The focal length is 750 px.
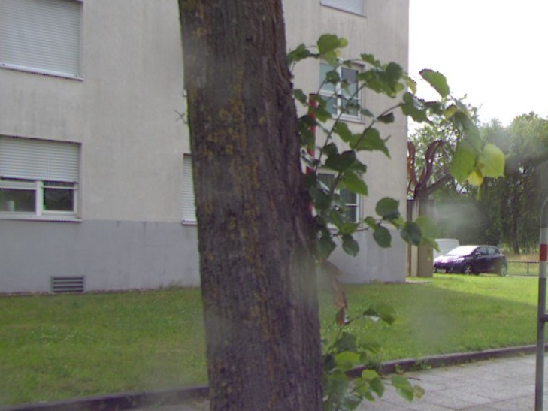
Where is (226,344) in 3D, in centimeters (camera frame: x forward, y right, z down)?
(837, -51, 151)

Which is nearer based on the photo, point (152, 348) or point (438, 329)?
point (152, 348)

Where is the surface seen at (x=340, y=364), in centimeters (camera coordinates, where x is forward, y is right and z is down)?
(721, 66, 150)

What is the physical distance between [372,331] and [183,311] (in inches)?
131

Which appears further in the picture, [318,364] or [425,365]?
[425,365]

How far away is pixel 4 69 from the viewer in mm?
14432

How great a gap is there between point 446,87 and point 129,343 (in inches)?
256

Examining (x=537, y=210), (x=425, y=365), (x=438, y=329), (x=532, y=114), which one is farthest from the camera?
(x=532, y=114)

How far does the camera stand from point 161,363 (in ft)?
23.9

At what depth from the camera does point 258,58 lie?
2.39 meters

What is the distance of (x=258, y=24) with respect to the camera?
94.5 inches

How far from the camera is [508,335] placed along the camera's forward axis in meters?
8.95

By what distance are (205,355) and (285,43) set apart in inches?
226

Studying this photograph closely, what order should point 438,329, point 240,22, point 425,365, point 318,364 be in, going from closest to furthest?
1. point 240,22
2. point 318,364
3. point 425,365
4. point 438,329

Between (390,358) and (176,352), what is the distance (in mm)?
2267

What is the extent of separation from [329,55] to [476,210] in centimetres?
5414

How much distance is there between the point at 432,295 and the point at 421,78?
39.5ft

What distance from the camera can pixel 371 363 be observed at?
733cm

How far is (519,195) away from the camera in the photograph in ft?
168

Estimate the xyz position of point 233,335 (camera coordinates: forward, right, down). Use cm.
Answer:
(909, -48, 152)

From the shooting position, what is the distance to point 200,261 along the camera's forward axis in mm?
16608

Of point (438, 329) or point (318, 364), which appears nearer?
point (318, 364)

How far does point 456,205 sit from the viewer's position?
59624mm
